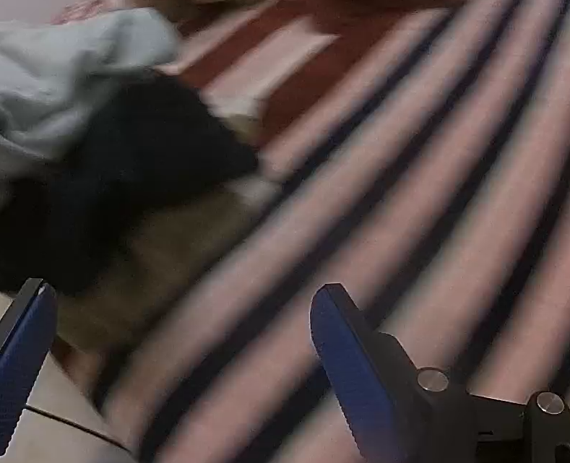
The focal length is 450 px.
What's the range from the camera to point (1, 190)?
[a] 23.2 cm
[b] 38.8 cm
[c] 108.5 cm
[d] 64.8 cm
[a] 23.2 cm
What's the range from the camera to point (354, 367)?
[a] 6.7 cm
[b] 9.6 cm
[b] 9.6 cm
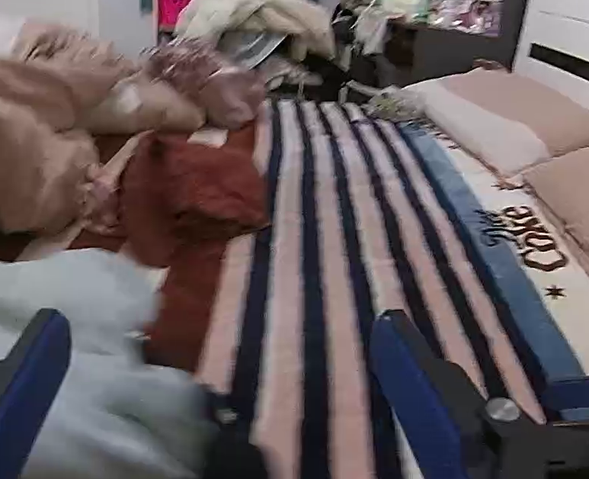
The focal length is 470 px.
What's the range from the camera to point (412, 104)?
[a] 752.9 cm
[b] 133.8 cm
[c] 238.0 cm
[d] 423.3 cm
[b] 133.8 cm
What's the range from the camera to point (444, 126)?
[a] 124.0 cm
[b] 220.7 cm
[c] 393.0 cm
[a] 124.0 cm
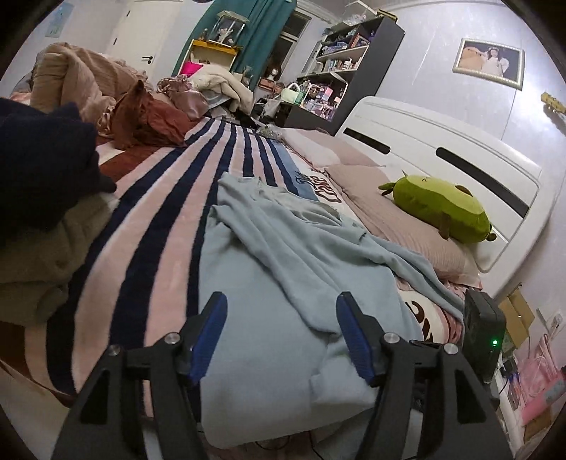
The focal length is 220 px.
What's the range from the camera to point (240, 340)?
[a] 18.0 cm
[b] 3.6 cm
[c] 6.2 cm
[d] 10.6 cm
[a] 18.0 cm
What's the range from the camera to point (424, 167)?
[a] 45.1 cm
[b] 13.2 cm
[c] 83.3 cm
[d] 24.4 cm
[c] 83.3 cm
